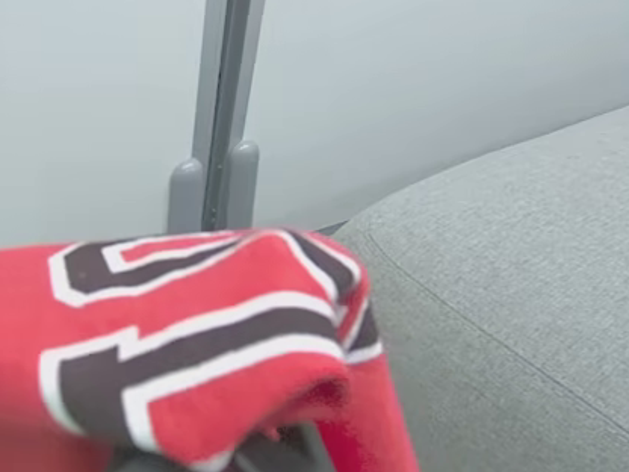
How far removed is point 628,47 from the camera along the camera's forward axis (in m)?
1.351

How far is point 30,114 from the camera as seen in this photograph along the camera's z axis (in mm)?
608

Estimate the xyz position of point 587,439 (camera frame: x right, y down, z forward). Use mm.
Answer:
(149, 112, 415)

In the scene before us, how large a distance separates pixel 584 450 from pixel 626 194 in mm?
237

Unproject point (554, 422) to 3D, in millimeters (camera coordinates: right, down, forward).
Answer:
(134, 106, 426)

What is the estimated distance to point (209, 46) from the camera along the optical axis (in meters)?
0.713

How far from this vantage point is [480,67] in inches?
41.78

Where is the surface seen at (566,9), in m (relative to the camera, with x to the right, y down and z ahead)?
(0.358, -0.323, 1.133)

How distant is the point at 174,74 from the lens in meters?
0.700

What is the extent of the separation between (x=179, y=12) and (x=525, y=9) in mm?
574

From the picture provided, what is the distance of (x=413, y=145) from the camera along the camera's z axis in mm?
1056

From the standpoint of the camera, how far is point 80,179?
0.680 metres

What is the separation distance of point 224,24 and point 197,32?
3.4 cm

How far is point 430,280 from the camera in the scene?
0.502 metres

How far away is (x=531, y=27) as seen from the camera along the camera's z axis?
1.097 metres
